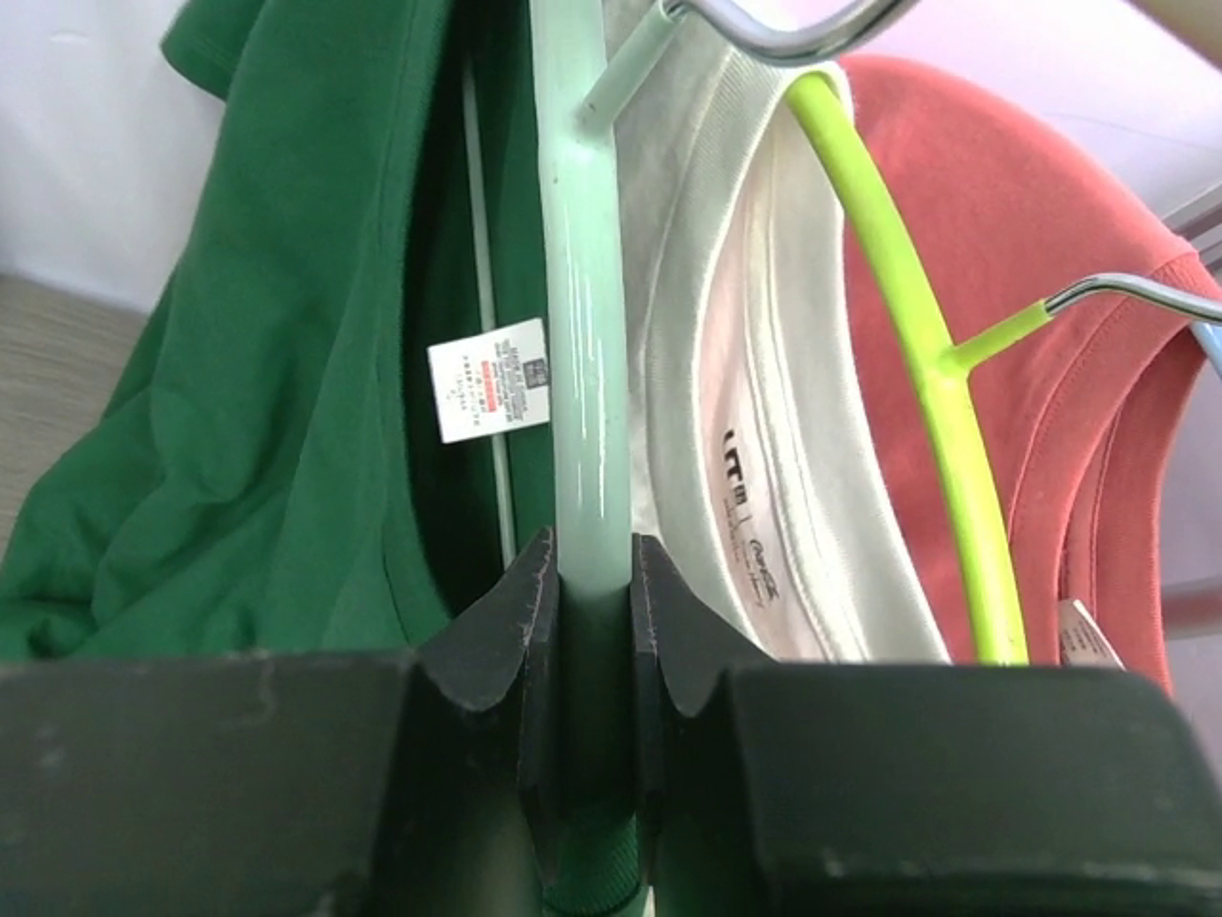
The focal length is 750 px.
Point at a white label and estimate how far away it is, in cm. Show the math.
Pixel: (489, 377)
Endpoints: (483, 335), (501, 432)
Size in pixels = √((501 - 483)² + (432 - 335)²) = 99 px
Physical size ≈ 2.4 cm
Depth = focal length × physical size / size in pixels = 750 × 2.4 / 99 = 18.2 cm
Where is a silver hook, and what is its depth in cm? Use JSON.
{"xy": [1159, 295], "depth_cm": 19.5}
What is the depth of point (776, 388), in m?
0.195
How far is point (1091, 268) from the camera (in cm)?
20.6
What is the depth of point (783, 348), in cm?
19.4
